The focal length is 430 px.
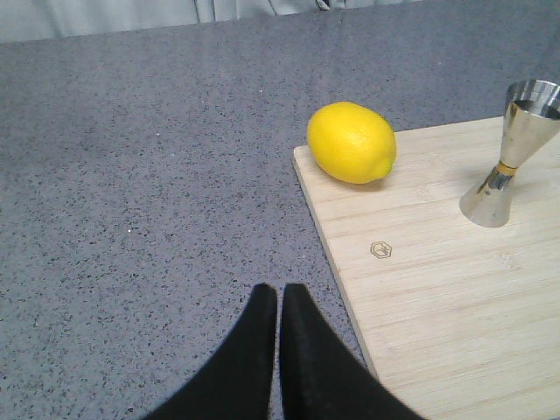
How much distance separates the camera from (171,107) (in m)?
0.509

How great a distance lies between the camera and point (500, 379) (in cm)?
28.0

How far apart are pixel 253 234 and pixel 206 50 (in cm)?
32.9

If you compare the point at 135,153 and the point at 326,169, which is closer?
the point at 326,169

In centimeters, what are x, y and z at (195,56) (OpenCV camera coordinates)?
(-11.5, -18.5, 58.8)

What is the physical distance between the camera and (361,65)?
0.579m

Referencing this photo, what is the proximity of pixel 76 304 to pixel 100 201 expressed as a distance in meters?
0.107

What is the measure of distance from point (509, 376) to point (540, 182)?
0.654 ft

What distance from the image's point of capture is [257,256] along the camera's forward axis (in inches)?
14.36

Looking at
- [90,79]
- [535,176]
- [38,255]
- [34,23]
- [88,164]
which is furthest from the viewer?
[34,23]

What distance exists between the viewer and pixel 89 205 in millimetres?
404

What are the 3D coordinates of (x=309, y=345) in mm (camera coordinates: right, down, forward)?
(5, 28, 80)

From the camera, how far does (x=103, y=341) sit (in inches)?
12.38

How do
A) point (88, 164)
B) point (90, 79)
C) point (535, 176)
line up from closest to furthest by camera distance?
point (535, 176) < point (88, 164) < point (90, 79)

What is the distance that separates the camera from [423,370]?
0.283m

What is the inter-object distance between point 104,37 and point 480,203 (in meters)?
0.543

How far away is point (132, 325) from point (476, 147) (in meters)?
0.357

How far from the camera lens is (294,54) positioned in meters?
0.595

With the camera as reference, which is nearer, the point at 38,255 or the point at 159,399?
the point at 159,399

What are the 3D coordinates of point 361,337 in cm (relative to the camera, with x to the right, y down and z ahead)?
(5.6, 10.1, 30.1)

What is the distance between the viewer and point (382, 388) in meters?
0.068

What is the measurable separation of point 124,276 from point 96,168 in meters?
0.139

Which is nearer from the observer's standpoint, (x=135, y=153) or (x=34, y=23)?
(x=135, y=153)
